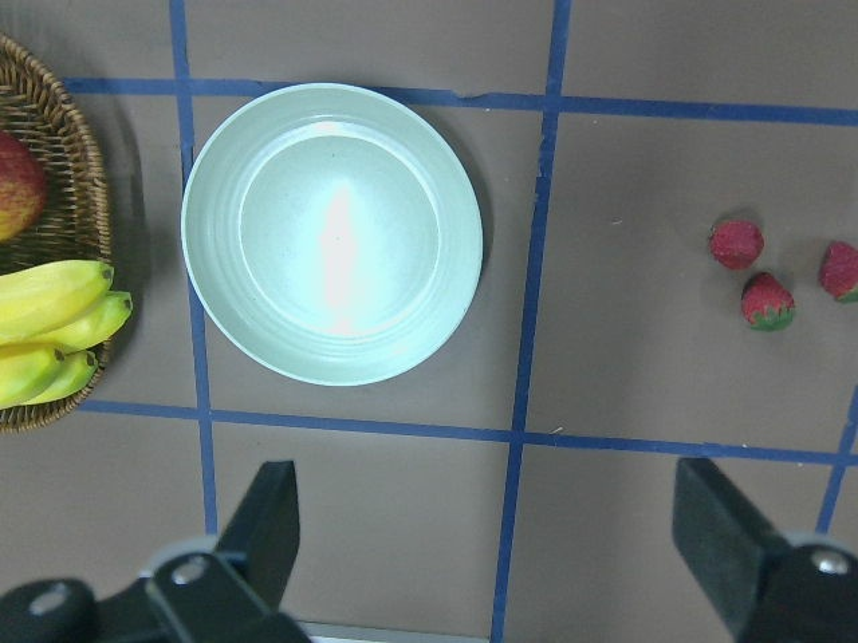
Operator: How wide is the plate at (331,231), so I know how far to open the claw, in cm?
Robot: approx. 19.7 centimeters
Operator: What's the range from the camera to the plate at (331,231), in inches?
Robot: approx. 16.8 inches
